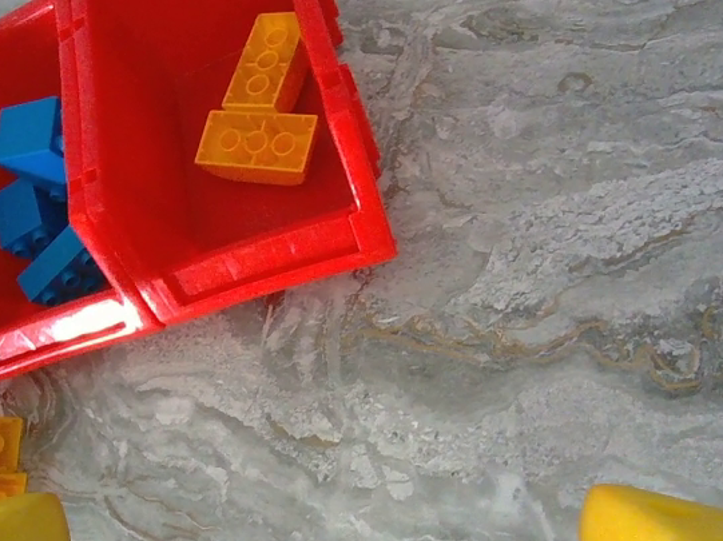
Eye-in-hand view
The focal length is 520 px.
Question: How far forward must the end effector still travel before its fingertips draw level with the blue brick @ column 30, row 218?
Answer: 226 millimeters

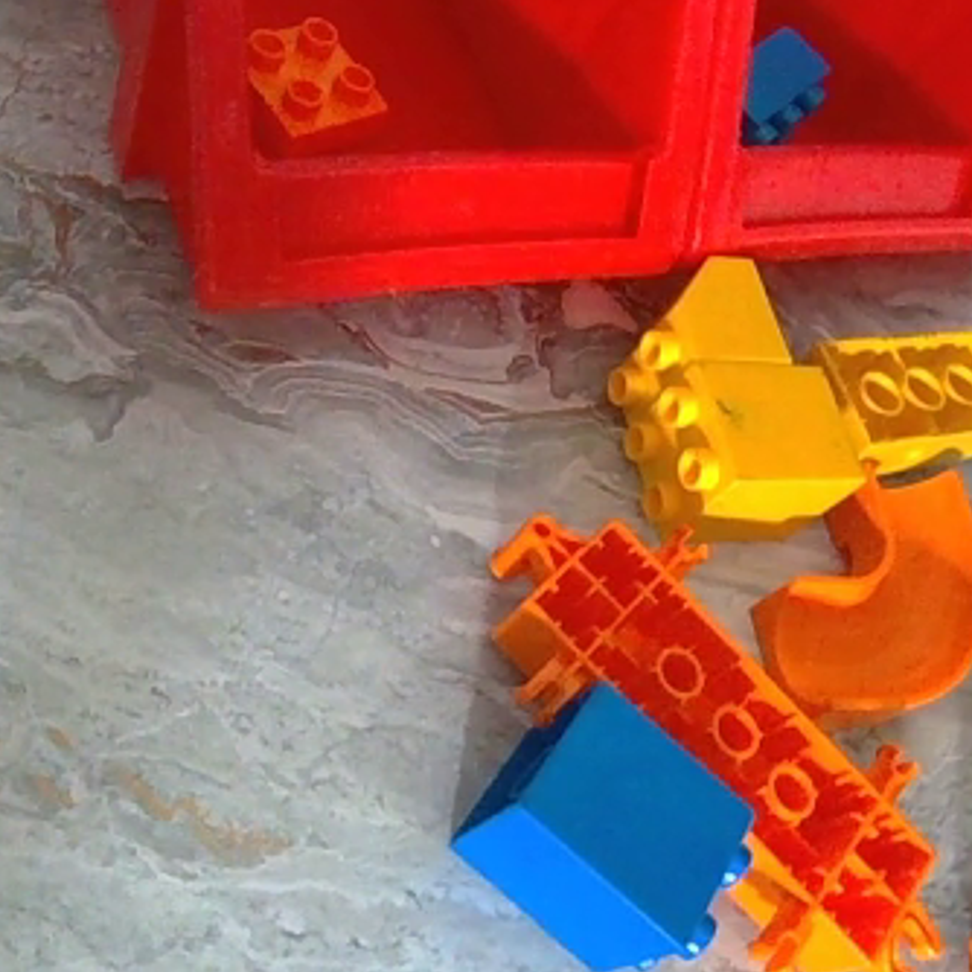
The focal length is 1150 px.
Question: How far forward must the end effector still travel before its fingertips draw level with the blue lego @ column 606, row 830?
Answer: 87 millimeters

